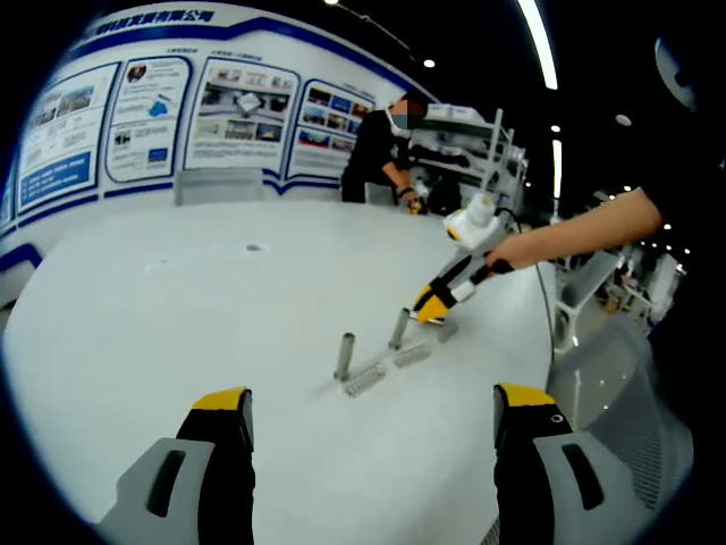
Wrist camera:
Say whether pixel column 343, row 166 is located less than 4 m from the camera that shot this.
Yep

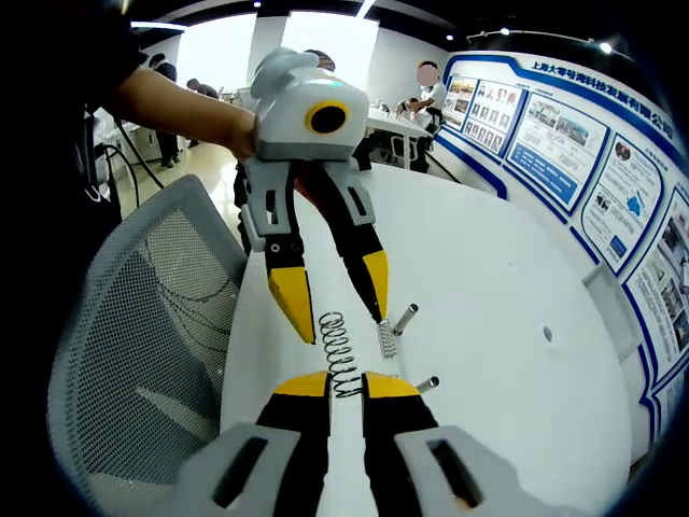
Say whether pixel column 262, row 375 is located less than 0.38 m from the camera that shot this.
Yep

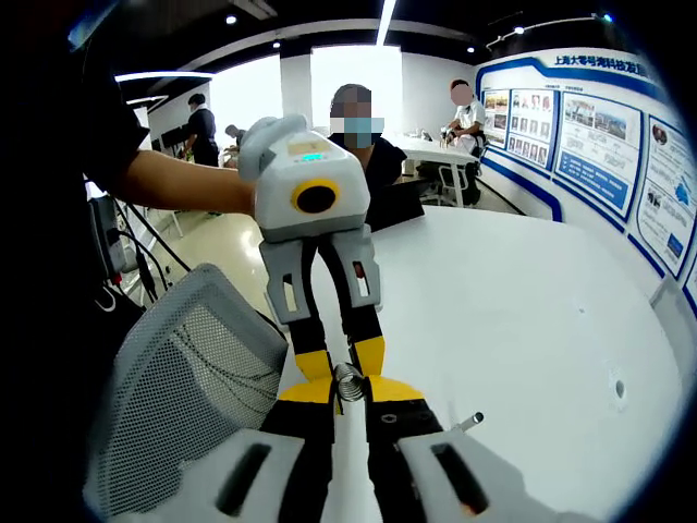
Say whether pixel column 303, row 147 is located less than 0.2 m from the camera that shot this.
Yep

